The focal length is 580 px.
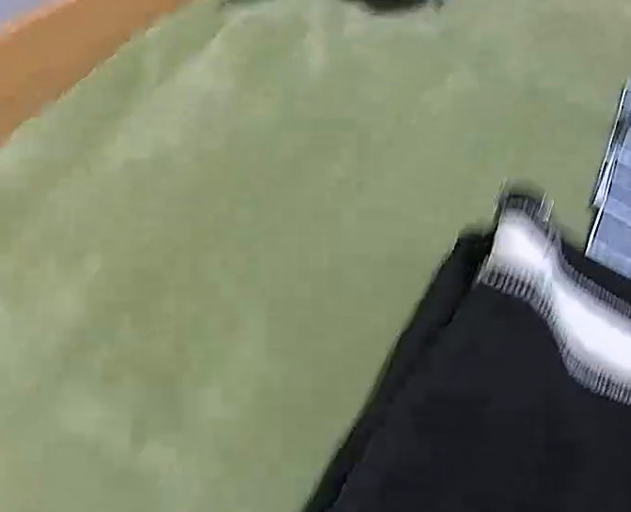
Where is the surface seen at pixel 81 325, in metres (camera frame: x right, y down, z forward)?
(-0.094, 0.023, 0.219)

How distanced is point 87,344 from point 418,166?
0.198 metres

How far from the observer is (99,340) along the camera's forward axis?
21.5cm

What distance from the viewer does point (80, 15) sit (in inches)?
14.11

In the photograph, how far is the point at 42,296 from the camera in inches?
8.96

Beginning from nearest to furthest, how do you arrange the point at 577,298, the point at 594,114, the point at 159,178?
1. the point at 577,298
2. the point at 159,178
3. the point at 594,114

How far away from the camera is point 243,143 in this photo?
12.58 inches

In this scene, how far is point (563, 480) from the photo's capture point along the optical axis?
0.173 metres

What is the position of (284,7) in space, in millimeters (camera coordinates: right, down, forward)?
(-32, -213, 459)

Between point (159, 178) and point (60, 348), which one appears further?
point (159, 178)

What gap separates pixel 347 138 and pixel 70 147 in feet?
0.510

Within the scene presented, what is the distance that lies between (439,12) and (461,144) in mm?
234

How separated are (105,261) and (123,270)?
1.1cm

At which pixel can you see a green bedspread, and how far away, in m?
[116,297], 0.232 m

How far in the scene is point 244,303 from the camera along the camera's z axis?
0.778ft

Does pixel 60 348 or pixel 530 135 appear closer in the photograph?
pixel 60 348

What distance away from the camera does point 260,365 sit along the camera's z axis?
0.216 metres

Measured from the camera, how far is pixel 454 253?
0.850 ft
